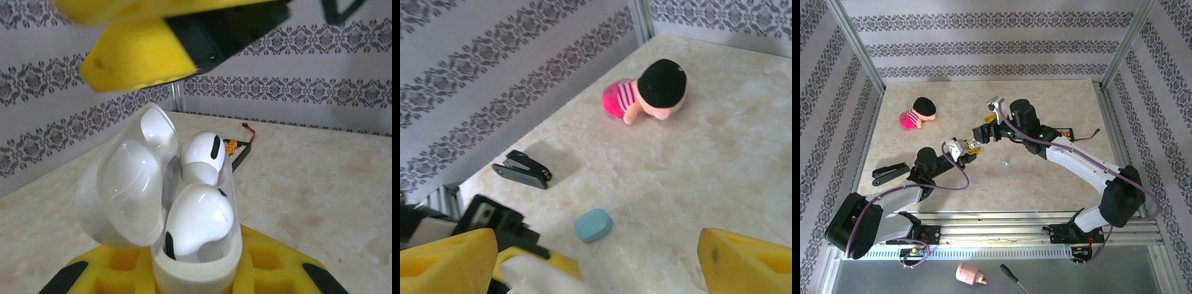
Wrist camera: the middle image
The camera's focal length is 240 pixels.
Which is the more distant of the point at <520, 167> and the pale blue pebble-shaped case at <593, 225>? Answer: The point at <520, 167>
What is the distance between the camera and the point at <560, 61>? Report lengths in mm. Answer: About 653mm
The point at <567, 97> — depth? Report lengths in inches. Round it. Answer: About 28in
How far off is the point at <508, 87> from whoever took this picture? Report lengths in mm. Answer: About 613mm
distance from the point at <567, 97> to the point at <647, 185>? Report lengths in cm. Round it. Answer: About 42cm
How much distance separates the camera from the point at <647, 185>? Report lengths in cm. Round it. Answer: About 41cm
